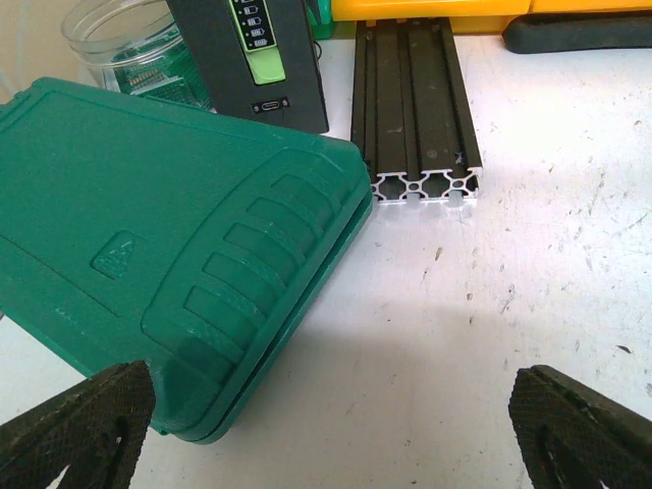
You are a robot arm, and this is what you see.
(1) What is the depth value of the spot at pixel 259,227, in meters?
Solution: 0.139m
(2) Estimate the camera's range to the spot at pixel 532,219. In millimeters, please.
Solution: 176mm
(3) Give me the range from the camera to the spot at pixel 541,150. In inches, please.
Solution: 7.8in
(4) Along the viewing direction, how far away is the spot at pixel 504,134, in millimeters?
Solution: 208mm
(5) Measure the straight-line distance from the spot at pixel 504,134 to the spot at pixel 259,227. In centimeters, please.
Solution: 14.6cm
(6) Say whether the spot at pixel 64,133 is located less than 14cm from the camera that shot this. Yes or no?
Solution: no
